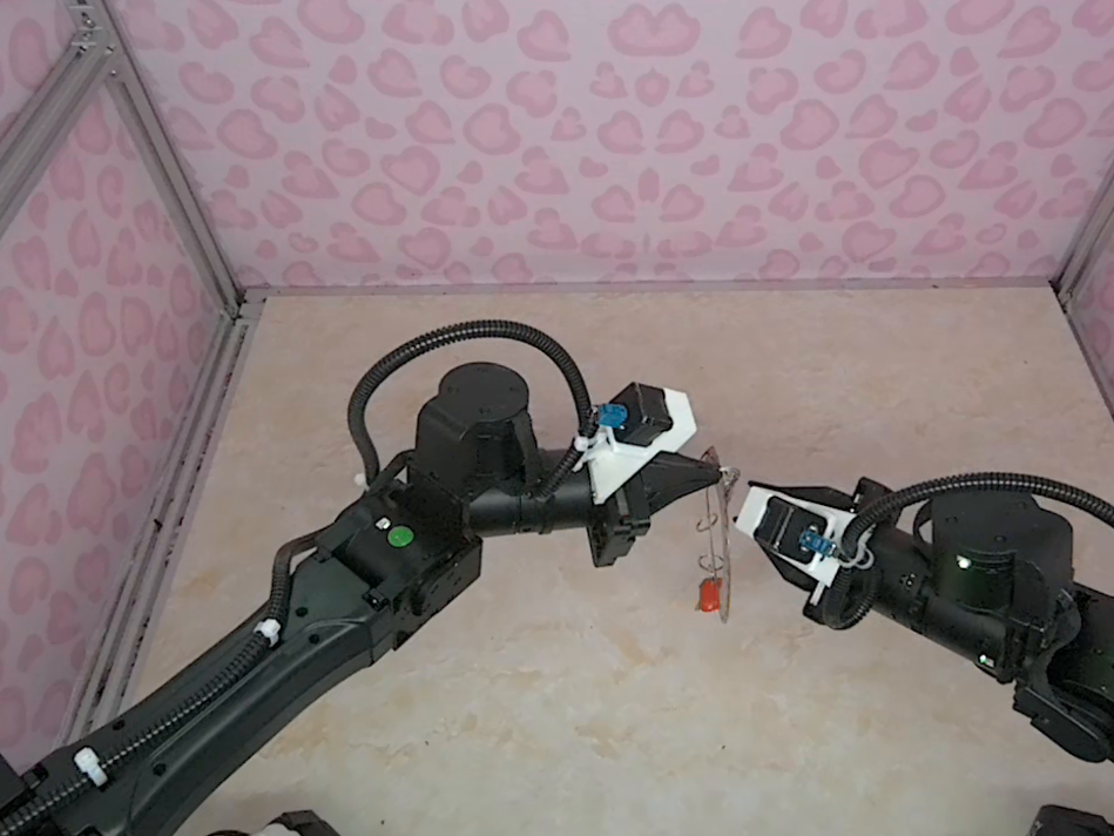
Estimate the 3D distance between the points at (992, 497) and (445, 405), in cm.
32.3
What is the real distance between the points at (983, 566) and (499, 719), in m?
0.546
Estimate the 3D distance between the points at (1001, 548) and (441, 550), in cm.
31.9
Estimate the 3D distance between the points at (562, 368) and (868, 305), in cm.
79.8
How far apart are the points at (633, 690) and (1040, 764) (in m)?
0.390
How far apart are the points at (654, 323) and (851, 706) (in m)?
0.537
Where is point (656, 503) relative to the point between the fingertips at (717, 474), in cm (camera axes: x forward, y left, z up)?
-0.6, 4.6, -2.0
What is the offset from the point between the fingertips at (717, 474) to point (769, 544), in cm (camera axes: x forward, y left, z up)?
-3.7, -3.2, -4.4
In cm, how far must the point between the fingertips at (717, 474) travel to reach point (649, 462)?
10.5
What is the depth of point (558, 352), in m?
0.513
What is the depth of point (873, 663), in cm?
89.7
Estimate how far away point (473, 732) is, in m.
0.854
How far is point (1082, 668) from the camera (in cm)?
48.4
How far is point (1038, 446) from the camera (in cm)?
106.4
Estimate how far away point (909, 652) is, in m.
0.900
